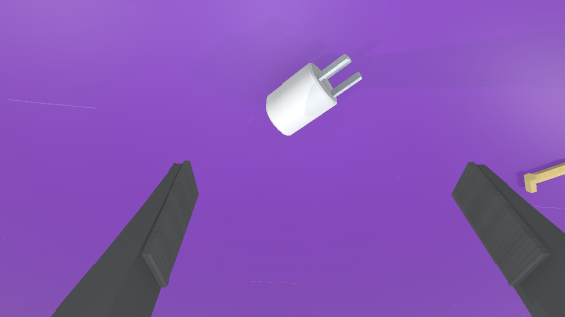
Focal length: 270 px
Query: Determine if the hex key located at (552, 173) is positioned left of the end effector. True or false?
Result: False
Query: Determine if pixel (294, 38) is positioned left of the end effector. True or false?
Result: True
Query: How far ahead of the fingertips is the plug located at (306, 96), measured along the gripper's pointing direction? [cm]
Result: About 5.1 cm, forward only.
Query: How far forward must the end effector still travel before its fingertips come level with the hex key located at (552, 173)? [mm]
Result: 76 mm ahead.
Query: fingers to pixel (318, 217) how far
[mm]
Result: 157 mm from the fingertips.
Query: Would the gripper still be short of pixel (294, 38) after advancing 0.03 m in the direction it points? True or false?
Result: True
